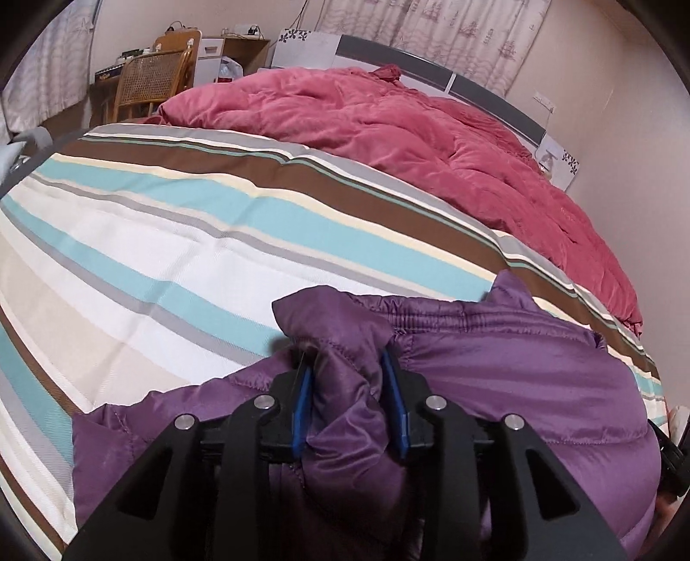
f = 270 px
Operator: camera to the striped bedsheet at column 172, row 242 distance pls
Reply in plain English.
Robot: 0.143 m or so.
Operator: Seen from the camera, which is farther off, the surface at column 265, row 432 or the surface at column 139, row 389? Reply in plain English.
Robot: The surface at column 139, row 389 is the farther one.
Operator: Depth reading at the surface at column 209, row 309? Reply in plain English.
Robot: The depth is 0.124 m.
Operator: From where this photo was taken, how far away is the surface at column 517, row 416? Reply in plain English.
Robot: Somewhere near 0.063 m.
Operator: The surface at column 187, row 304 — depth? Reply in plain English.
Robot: 0.122 m or so.
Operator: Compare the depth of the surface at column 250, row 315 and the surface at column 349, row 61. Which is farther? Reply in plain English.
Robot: The surface at column 349, row 61 is further.
